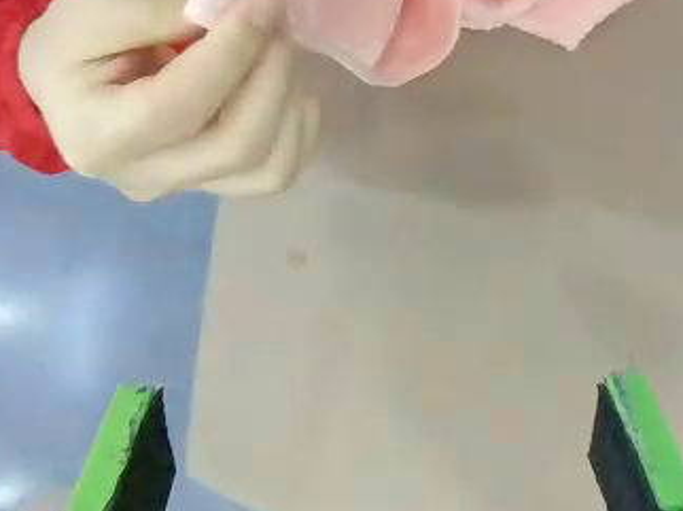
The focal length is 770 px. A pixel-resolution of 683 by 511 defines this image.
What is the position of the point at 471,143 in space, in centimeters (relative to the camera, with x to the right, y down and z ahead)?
(10.4, -9.0, 60.6)

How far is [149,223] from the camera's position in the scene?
6.651 feet

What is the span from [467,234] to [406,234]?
5.6 centimetres

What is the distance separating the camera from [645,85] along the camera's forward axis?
0.530 m

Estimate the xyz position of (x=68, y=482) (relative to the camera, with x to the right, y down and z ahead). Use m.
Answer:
(-0.868, 0.732, 2.288)

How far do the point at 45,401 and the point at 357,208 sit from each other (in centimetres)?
198.8

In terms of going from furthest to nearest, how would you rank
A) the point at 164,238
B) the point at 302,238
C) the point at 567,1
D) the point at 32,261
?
the point at 32,261, the point at 164,238, the point at 302,238, the point at 567,1

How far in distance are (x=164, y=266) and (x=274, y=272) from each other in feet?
4.444

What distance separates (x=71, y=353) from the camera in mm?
2245

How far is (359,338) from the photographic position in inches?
26.43

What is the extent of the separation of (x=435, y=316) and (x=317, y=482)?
0.205m

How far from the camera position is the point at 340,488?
0.692 metres

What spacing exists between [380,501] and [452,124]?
1.110ft

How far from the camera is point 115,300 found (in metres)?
2.119

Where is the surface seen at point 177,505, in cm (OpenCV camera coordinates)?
(-45.7, 69.6, 203.1)

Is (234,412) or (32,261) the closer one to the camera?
(234,412)

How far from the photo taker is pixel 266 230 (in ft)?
2.358

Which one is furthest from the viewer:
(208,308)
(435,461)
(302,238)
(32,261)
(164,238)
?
(32,261)

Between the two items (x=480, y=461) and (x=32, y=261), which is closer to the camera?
(x=480, y=461)

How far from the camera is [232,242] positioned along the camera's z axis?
74.0 centimetres

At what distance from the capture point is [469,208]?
0.610 m

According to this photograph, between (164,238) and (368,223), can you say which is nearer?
(368,223)

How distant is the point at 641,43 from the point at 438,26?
15.5 cm
